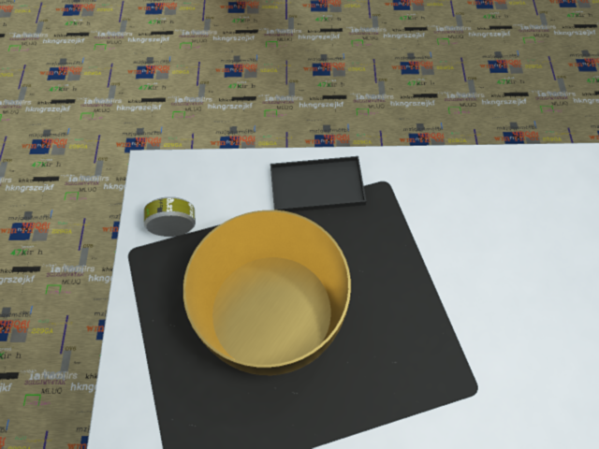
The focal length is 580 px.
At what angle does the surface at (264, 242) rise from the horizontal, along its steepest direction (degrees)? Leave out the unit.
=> 76
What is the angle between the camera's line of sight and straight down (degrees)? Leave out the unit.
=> 27
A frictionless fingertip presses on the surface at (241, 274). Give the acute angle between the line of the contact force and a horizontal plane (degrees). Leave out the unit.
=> 90
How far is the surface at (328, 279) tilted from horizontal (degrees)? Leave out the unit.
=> 74
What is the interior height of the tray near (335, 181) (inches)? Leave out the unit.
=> 0.4
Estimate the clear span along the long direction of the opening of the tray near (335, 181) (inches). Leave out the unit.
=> 6.2
